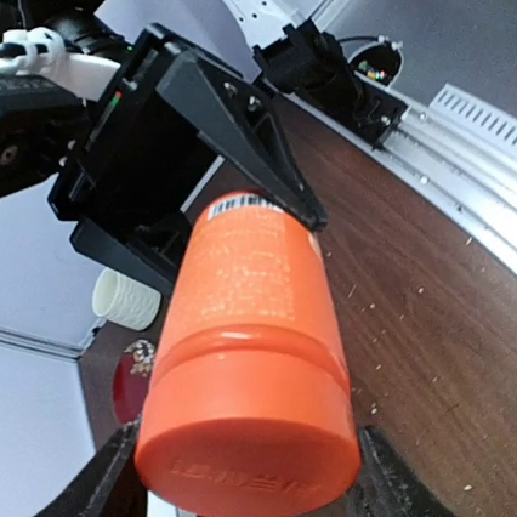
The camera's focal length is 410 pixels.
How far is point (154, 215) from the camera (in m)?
0.206
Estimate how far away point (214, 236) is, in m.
0.133
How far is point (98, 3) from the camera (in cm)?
21.7
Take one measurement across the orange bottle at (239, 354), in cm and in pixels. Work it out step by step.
Real size ≈ 4.5 cm
Endpoints: (157, 354), (342, 354)
Size in pixels = 342 − 157 = 185 px
